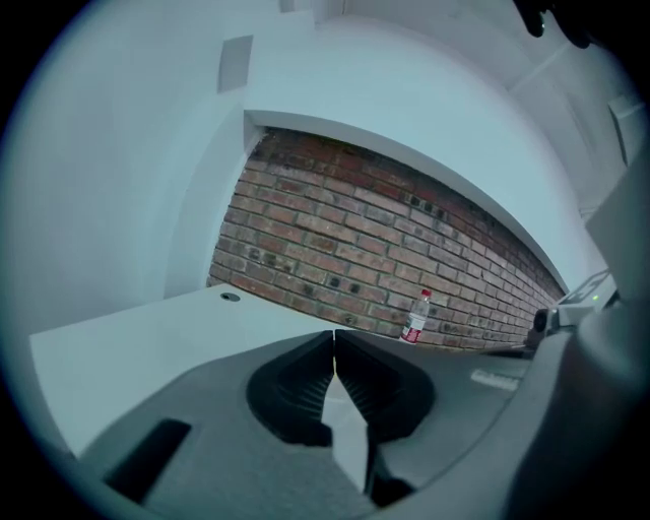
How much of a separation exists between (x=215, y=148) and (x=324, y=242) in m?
0.510

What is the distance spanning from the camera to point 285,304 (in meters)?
0.545

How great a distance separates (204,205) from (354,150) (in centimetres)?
61.1

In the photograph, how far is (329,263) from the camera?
1.804 feet

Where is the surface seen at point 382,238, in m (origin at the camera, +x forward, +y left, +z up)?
(0.553, -0.208, 0.080)

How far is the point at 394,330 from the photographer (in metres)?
0.551

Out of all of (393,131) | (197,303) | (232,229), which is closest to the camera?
(197,303)

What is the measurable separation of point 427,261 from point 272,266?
60.3 centimetres

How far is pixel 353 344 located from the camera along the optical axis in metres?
0.086

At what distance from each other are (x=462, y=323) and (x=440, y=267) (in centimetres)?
32.0

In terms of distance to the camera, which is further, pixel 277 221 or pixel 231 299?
pixel 277 221

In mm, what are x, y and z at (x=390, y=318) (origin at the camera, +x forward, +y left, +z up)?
(552, -247, -231)

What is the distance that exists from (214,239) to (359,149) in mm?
688

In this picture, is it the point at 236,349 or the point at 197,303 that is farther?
the point at 197,303

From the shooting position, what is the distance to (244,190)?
0.542 metres

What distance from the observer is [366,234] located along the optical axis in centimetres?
55.3

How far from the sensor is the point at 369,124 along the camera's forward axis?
399mm

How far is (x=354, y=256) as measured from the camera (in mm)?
552

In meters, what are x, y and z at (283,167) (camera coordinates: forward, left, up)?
(0.545, 0.172, 0.368)

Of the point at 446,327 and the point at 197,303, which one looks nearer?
the point at 197,303

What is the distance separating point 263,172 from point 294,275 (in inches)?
17.06

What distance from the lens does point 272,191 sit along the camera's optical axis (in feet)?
1.787

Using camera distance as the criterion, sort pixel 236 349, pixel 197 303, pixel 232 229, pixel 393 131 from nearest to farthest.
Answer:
pixel 236 349 → pixel 197 303 → pixel 393 131 → pixel 232 229
